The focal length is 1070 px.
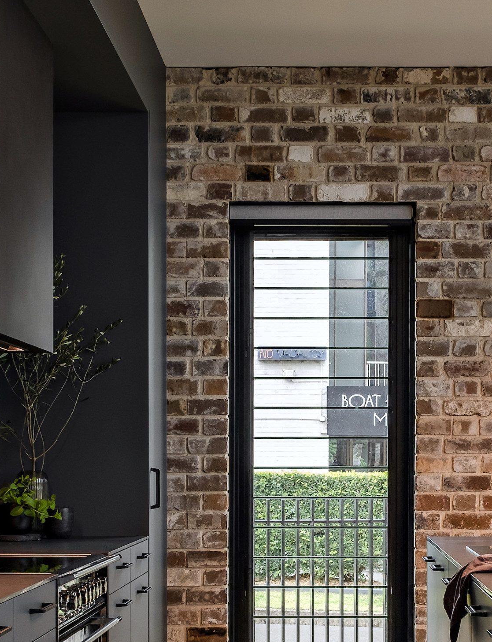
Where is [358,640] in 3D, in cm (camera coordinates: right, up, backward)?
(50, -142, -463)

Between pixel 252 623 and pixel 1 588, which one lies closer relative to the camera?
pixel 1 588

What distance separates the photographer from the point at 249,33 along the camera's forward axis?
4.40m

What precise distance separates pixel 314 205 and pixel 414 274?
20.7 inches

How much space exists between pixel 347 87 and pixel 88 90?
3.93 ft

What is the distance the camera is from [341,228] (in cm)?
481

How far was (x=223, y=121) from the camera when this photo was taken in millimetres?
4769

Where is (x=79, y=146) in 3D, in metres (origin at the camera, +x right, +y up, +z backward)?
(-0.65, 0.67, -4.40)

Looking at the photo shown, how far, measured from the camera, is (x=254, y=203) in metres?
4.73

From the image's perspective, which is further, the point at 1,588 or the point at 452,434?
the point at 452,434

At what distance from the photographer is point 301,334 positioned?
4.82 m

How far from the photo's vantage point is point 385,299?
15.8ft

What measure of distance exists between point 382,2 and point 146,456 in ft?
6.29

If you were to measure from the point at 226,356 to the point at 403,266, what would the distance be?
889mm

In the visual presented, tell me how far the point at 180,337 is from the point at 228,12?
1.32 meters

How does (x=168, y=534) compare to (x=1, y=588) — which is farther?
(x=168, y=534)

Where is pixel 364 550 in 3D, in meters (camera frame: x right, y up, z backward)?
(0.53, -1.02, -4.66)

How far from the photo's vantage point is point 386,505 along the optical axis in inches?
184

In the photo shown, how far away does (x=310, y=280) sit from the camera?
484 centimetres

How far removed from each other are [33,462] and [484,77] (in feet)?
8.16

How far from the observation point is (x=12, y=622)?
7.81 feet
